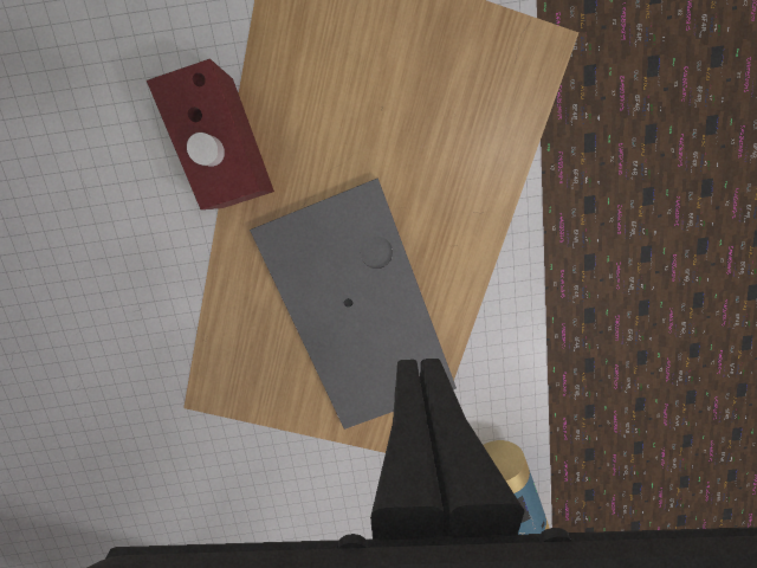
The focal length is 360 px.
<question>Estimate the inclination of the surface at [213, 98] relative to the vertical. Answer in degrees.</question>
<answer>90°</answer>
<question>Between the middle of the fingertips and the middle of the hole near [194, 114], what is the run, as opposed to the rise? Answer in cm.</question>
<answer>17 cm</answer>
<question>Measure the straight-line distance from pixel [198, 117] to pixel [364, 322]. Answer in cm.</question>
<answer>20 cm</answer>
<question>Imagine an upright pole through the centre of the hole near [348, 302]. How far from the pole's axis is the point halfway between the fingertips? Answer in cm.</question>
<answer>5 cm</answer>
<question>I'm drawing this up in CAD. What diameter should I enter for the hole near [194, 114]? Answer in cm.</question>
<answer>1 cm</answer>
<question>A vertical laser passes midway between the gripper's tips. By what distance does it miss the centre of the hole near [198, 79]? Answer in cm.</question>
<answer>18 cm</answer>
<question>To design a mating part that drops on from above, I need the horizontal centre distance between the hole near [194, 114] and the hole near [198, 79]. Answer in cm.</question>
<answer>2 cm</answer>
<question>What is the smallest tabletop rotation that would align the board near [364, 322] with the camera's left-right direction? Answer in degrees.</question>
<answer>69°</answer>
